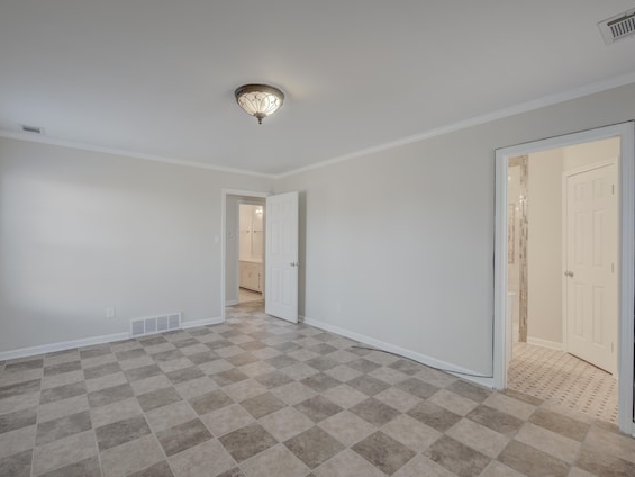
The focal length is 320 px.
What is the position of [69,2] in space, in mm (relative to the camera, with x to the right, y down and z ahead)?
(-1270, -1203, 1564)

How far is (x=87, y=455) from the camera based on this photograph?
6.54ft

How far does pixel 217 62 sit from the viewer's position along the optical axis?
7.00 feet

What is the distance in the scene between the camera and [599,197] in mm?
3816

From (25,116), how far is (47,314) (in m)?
2.25

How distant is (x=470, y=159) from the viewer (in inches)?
129

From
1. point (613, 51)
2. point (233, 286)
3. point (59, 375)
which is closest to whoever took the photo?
point (613, 51)

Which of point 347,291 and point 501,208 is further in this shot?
point 347,291

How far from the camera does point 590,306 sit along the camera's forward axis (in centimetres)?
394

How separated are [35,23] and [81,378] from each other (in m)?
3.02

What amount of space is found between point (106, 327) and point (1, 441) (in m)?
2.10

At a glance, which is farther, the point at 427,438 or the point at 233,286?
the point at 233,286

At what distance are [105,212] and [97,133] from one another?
3.47 ft

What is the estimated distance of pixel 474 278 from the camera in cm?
324

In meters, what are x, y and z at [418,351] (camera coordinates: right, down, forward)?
(1.15, 1.29, 3.71)

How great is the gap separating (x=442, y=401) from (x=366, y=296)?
5.36 feet

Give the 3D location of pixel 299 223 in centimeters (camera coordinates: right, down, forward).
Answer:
(-31, -26, 535)

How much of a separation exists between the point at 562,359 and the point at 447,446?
271 cm

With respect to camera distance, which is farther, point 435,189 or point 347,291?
point 347,291

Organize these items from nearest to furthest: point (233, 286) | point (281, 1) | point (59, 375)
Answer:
1. point (281, 1)
2. point (59, 375)
3. point (233, 286)

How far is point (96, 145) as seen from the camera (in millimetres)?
3963

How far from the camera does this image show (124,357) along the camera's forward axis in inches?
142

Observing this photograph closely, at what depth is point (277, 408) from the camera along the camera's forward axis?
8.59ft
